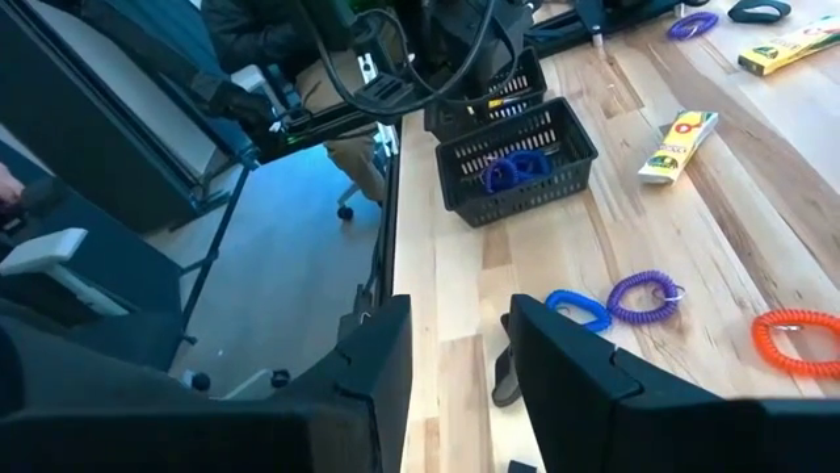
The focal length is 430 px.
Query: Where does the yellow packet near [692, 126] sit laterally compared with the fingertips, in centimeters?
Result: My estimate is 24.8 centimeters to the right.
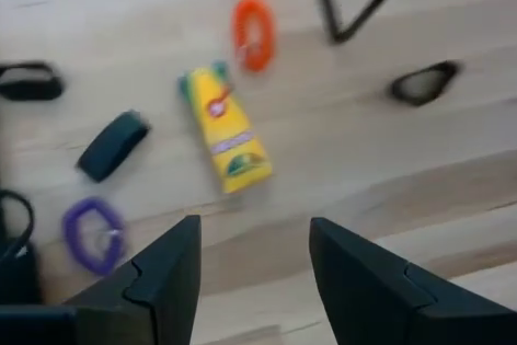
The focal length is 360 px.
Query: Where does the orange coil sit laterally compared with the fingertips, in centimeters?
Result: My estimate is 1.7 centimeters to the right.
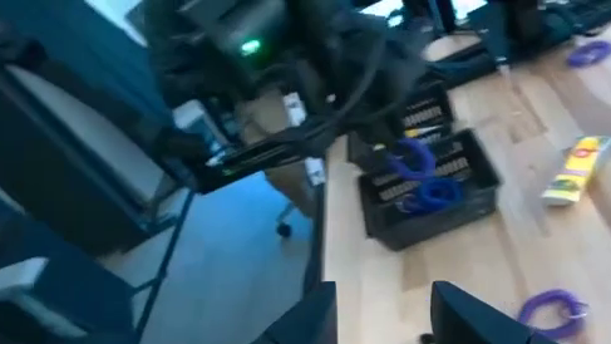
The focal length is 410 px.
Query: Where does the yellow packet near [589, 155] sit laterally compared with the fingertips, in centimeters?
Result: My estimate is 23.8 centimeters to the right.
